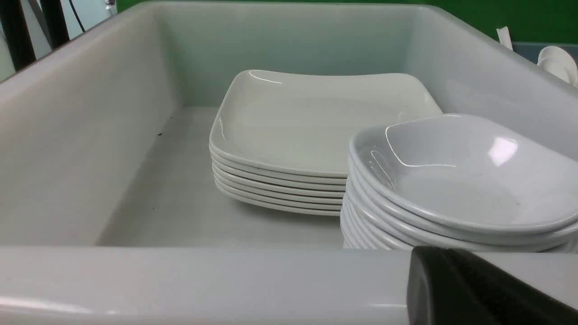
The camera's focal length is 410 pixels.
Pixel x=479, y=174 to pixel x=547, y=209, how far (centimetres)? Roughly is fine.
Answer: It's about 4 centimetres.
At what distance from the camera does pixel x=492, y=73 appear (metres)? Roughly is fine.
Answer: It's about 0.37 metres away.
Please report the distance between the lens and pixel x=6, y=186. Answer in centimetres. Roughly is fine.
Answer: It's about 25 centimetres away.
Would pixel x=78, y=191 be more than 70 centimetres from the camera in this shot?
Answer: No
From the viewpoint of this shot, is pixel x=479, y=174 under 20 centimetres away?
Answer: No
